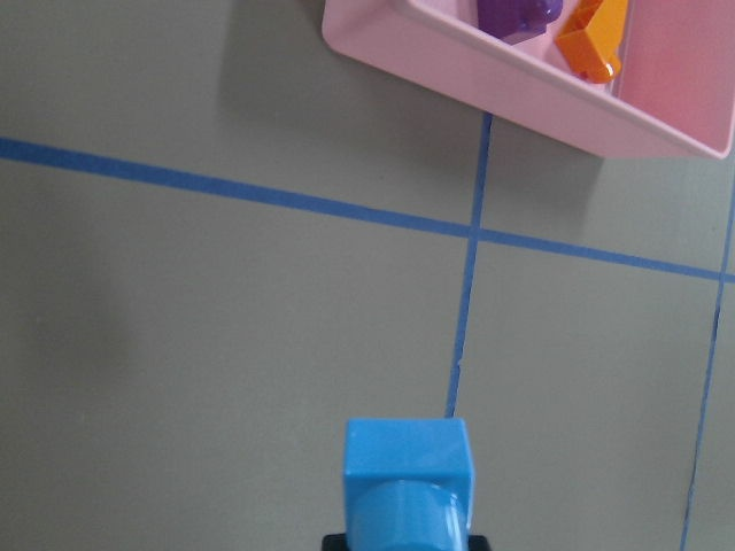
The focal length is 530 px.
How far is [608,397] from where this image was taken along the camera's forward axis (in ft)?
1.737

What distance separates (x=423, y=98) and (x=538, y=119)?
93mm

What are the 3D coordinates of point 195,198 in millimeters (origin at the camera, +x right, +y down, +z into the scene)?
(-99, -46, 306)

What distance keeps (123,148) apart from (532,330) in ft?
1.134

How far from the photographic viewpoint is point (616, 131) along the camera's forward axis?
0.399 m

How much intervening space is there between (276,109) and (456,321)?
20.7cm

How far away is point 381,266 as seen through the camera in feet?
1.236

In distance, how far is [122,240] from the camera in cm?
28.8

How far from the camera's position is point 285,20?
1.062 feet

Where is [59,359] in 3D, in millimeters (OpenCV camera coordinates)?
(-161, 42, 278)

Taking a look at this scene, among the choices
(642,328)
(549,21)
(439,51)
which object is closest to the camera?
(439,51)

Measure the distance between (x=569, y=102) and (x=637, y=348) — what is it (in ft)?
1.007

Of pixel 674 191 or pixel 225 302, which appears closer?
pixel 225 302

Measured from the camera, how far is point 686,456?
0.621 metres

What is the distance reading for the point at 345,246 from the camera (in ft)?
1.180

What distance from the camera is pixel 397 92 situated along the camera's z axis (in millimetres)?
370

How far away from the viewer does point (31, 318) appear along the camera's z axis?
0.269m

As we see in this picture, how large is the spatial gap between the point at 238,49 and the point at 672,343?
1.743 ft

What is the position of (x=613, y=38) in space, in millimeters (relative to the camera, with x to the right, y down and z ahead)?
(201, -197, 437)

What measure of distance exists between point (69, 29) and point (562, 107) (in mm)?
298

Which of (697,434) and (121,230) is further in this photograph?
(697,434)

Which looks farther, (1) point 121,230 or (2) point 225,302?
(2) point 225,302

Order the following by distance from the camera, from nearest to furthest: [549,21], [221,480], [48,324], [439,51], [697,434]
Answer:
[48,324], [439,51], [221,480], [549,21], [697,434]
